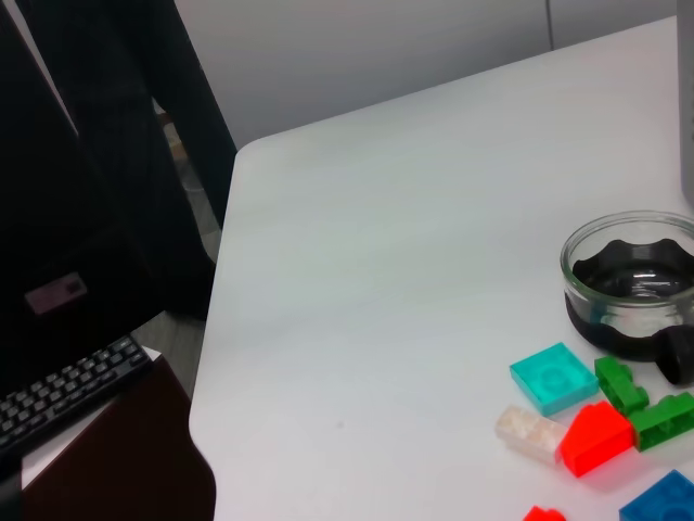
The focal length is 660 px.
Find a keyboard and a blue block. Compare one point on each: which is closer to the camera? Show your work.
Keyboard: pixel (37, 411), depth ~ 72.4 cm
Blue block: pixel (553, 377), depth ~ 33.4 cm
Compare the depths: 33.4 < 72.4
Closer: blue block
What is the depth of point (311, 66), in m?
0.75
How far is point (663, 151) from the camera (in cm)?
47.9
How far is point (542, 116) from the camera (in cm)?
56.7
